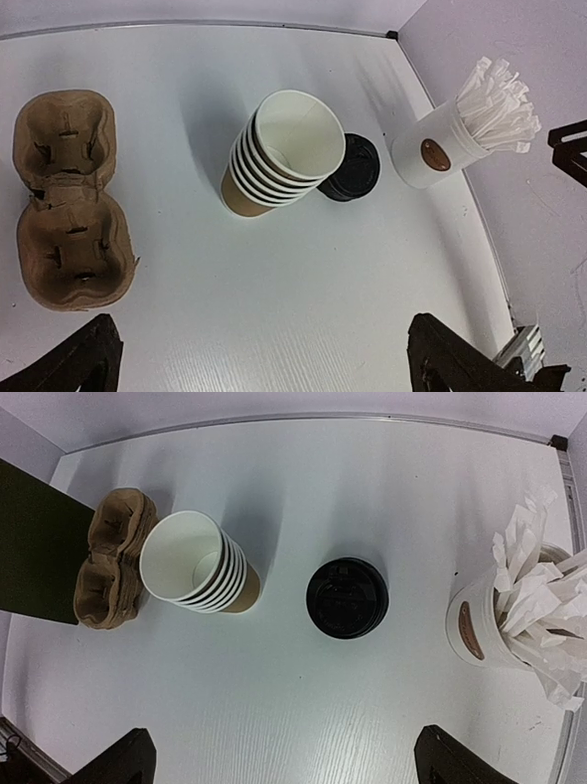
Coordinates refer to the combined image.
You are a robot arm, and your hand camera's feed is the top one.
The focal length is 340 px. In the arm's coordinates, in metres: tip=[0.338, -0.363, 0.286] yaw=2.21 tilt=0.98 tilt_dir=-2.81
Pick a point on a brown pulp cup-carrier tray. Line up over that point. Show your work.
Brown pulp cup-carrier tray: pixel (66, 199)
Going straight down, the gripper lands at: (161, 323)
Offset right in the picture ≈ -0.105 m
Offset up in the picture ≈ 0.097 m
Picture right, in the arm's axes = (cos(yaw), sin(yaw)) = (cos(2.21), sin(2.21)) = (-0.597, 0.803)
Picture up, in the arm's axes = (-sin(yaw), cos(yaw)) = (-0.803, -0.597)
Move = offset right · picture right + offset up · picture up = -0.105 · (-0.597, 0.803) + 0.097 · (-0.803, -0.597) = (-0.015, -0.142) m
Goal = tip + move = (0.338, -0.363) + (-0.015, -0.142) = (0.323, -0.505) m
Distance to move = √((-0.015)² + (-0.142)²) = 0.143 m
Lined up to begin with (within 0.02 m)? 0.143 ≥ 0.02, so no
